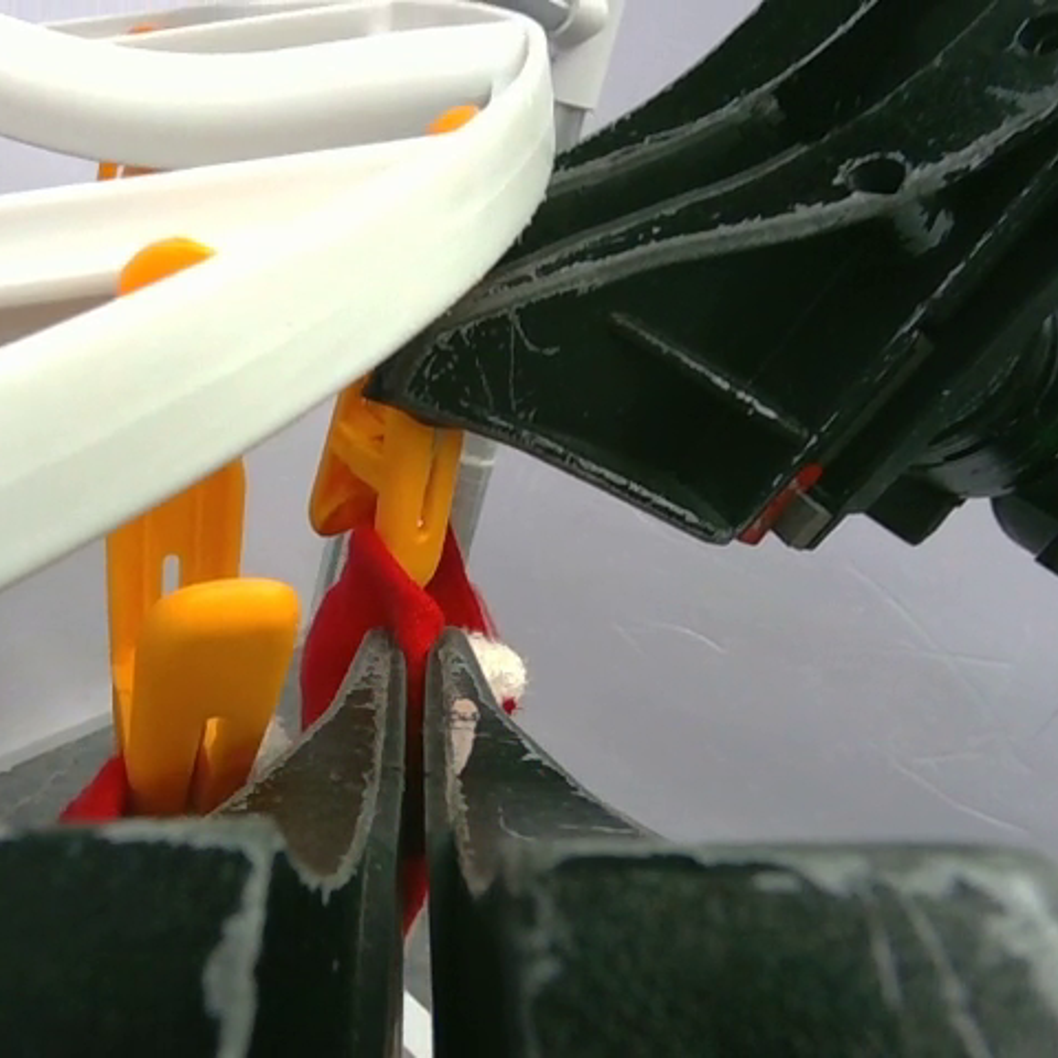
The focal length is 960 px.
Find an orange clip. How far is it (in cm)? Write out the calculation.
Pixel: (393, 457)
Edges: (325, 449), (450, 510)
Size in the image = √((450 - 325)² + (510 - 449)²) = 139 px
Physical size ≈ 2.2 cm
Depth = focal length · physical size / size in the image = 960 · 2.2 / 139 = 15.2 cm
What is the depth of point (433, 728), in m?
0.10
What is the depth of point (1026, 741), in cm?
69.5
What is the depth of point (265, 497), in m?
0.88
